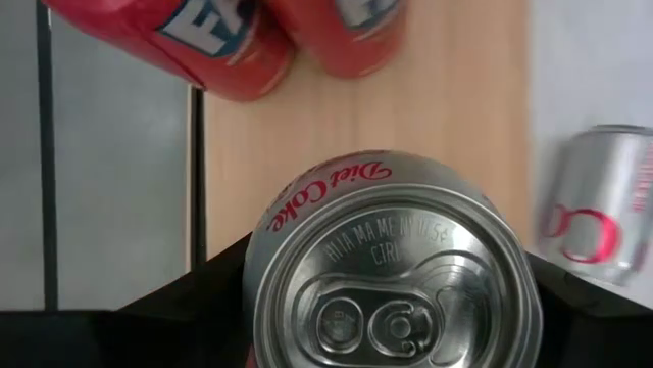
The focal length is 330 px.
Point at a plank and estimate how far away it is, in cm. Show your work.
Location: (460, 102)
Edge pixels: (205, 132), (527, 121)
Apparent span = √((527 − 205)² + (132 − 121)²) = 322 px
Real span ≈ 19.2 cm
Depth = focal length × real span ÷ apparent span = 330 × 19.2 ÷ 322 = 19.7 cm
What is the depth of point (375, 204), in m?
0.07
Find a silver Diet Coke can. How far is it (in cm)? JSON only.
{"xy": [393, 267], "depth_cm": 6.6}
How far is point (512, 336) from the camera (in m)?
0.07
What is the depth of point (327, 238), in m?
0.07
